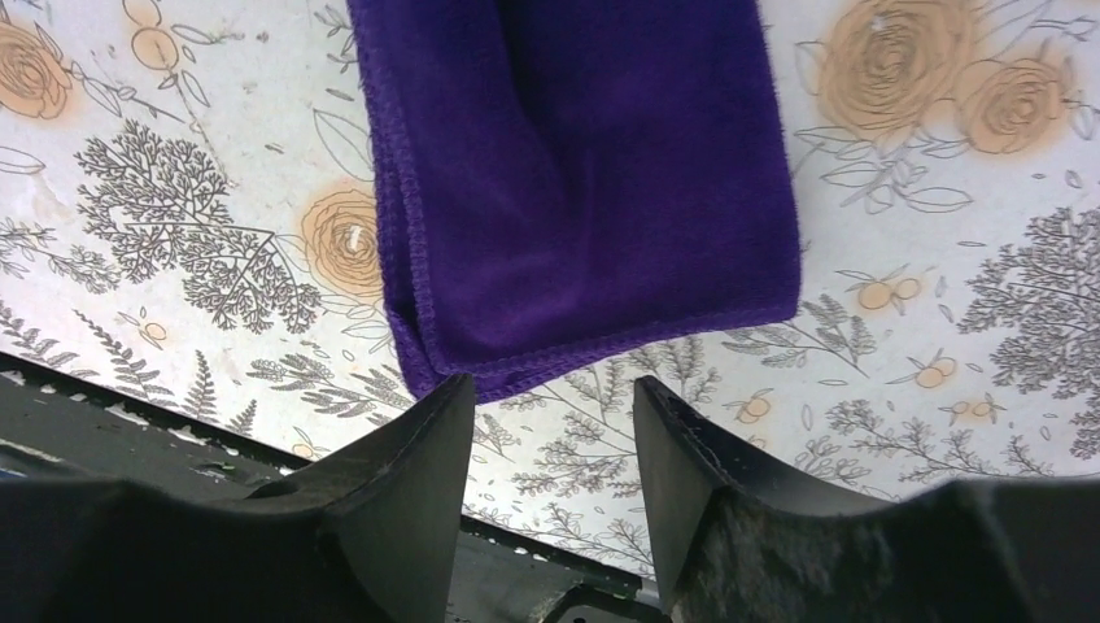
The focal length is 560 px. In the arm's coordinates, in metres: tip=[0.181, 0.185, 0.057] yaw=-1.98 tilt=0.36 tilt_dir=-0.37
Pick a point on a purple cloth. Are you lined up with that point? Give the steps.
Purple cloth: at (589, 226)
Spot straight below the gripper: (555, 305)
Error right in the picture ~ 0.011 m
Error up in the picture ~ 0.027 m
Picture right, in the arm's axes = (cos(yaw), sin(yaw)) = (cos(-1.98), sin(-1.98)) = (-0.398, -0.917)
Picture up, in the arm's axes = (-sin(yaw), cos(yaw)) = (0.917, -0.398)
Move = error right * picture right + error up * picture up = 0.011 * (-0.398, -0.917) + 0.027 * (0.917, -0.398) = (0.020, -0.021) m
Target = tip + move = (0.181, 0.185) + (0.020, -0.021) = (0.201, 0.164) m
Length of the move = sqrt(0.020**2 + (-0.021)**2) = 0.029 m
Lined up (within 0.02 m)? 0.029 >= 0.02, so no
